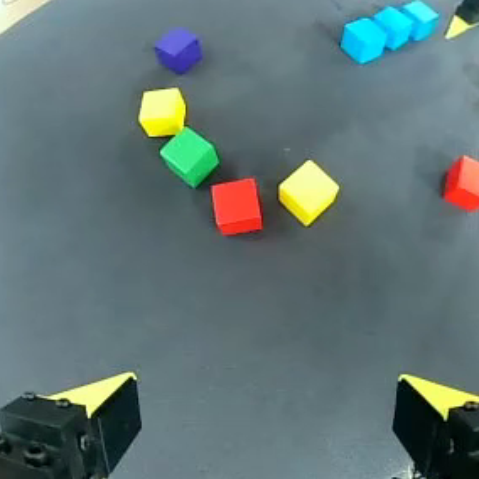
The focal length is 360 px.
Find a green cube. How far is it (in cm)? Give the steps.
Pixel: (188, 154)
Edge pixels: (174, 171), (205, 140)
Size in the image = √((205 − 174)² + (171 − 140)²) = 44 px
Actual size ≈ 3.2 cm
Distance from the camera = focal length × actual size ÷ size in the image = 360 × 3.2 ÷ 44 = 26.2 cm
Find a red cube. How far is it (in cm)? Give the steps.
Pixel: (236, 204)
Edge pixels: (215, 210), (258, 203)
Size in the image = √((258 − 215)² + (210 − 203)²) = 44 px
Actual size ≈ 3.0 cm
Distance from the camera = focal length × actual size ÷ size in the image = 360 × 3.0 ÷ 44 = 24.5 cm
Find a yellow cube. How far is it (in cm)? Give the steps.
Pixel: (307, 191)
Edge pixels: (289, 209), (325, 173)
Size in the image = √((325 − 289)² + (209 − 173)²) = 51 px
Actual size ≈ 3.6 cm
Distance from the camera = focal length × actual size ÷ size in the image = 360 × 3.6 ÷ 51 = 25.4 cm
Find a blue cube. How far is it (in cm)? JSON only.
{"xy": [363, 39], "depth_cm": 27.2}
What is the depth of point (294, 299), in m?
0.25
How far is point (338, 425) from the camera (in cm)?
23.3
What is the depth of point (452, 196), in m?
0.26
